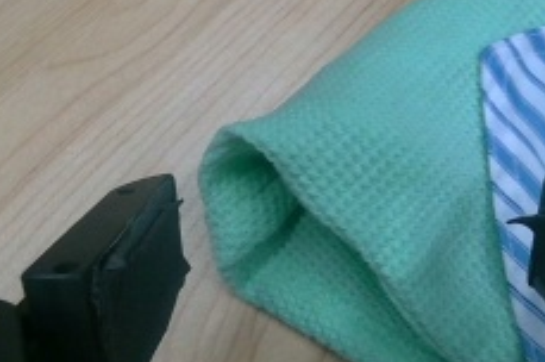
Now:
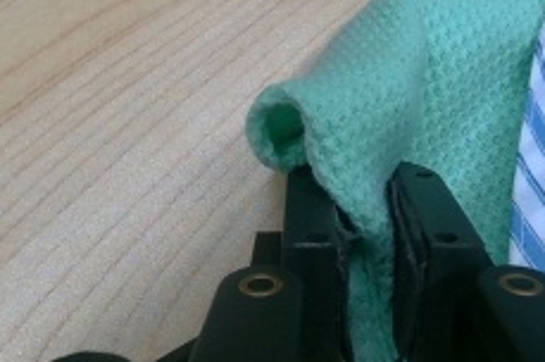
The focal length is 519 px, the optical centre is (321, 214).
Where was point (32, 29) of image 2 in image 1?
[38, 107]
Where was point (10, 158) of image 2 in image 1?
[33, 214]
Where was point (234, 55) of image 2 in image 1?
[207, 107]
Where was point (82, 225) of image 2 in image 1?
hidden
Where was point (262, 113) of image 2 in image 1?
[234, 151]
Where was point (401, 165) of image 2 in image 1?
moved
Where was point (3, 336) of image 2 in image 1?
hidden
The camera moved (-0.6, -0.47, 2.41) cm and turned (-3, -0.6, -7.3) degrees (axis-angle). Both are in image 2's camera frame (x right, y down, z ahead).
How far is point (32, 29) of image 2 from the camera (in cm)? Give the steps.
In image 1: (38, 107)
Lens distortion: small
Without the rotation = (38, 107) rotated by (3, 0.6, 7.3) degrees = (59, 44)
Parallax in x = 59 - 32 = 27 px
Pixels from centre = 59 - 321 = -262 px
Depth = (focal length × move right - pixels from centre × move ahead) / parallax = (519 × (-0.6) - (-262) × 2.41) / 27 = (-311.4 - (-631.42)) / 27 = 320.02 / 27 = 11.9 cm
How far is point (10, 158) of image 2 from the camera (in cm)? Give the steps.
In image 1: (33, 214)
Lens distortion: small
Without the rotation = (33, 214) rotated by (3, 0.6, 7.3) degrees = (43, 151)
Parallax in x = 43 - 10 = 33 px
Pixels from centre = 43 - 321 = -278 px
Depth = (focal length × move right - pixels from centre × move ahead) / parallax = (519 × (-0.6) - (-278) × 2.41) / 33 = (-311.4 - (-669.98)) / 33 = 358.58 / 33 = 10.9 cm
